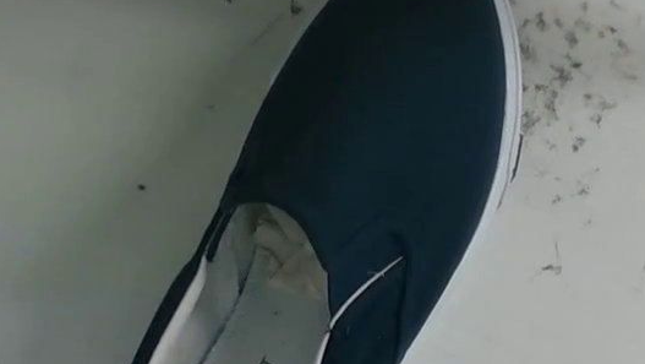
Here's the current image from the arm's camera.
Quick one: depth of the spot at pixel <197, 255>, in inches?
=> 14.2 in
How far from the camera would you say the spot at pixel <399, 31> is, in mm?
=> 404 mm
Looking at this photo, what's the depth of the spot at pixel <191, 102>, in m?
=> 0.458 m
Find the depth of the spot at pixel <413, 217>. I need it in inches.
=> 15.1 in
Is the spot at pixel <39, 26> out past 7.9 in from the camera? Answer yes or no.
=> Yes
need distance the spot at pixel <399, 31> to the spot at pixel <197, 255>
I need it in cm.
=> 11.2 cm
